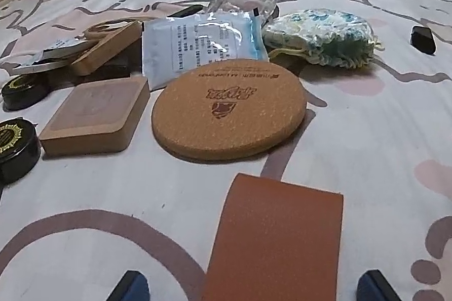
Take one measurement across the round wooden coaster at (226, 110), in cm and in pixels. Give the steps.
Physical size ≈ 9.3 cm
Edges: (152, 122), (305, 98)
Size in pixels = √((305 − 152)² + (122 − 98)²) = 155 px
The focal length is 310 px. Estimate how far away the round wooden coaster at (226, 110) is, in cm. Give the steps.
Depth = focal length × physical size / size in pixels = 310 × 9.3 / 155 = 18.6 cm
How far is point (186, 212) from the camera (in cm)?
14.1
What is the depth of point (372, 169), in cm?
15.5
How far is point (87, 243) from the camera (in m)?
0.128
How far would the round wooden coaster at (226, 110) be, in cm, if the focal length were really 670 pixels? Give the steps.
Depth = focal length × physical size / size in pixels = 670 × 9.3 / 155 = 40.2 cm
